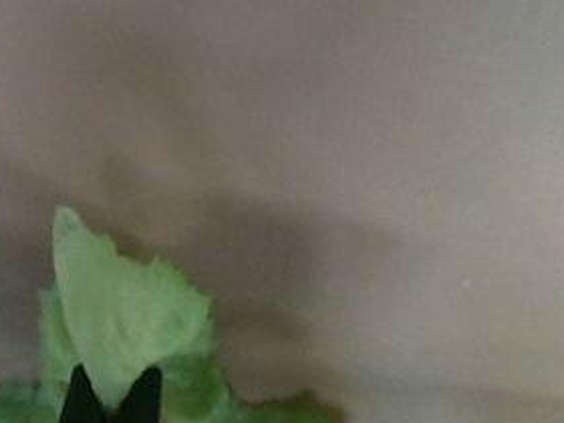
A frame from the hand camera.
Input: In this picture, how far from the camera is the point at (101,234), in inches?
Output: 6.3 inches.
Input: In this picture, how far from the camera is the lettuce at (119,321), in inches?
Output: 6.1 inches.
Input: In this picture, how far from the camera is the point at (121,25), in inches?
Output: 5.4 inches.
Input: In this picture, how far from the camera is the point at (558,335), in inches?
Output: 7.3 inches.
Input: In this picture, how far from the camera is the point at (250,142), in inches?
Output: 6.0 inches.
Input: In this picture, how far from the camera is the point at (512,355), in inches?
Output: 7.4 inches.
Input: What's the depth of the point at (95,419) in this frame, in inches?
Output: 5.4 inches.
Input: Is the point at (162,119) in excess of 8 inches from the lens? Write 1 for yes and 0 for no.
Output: 0
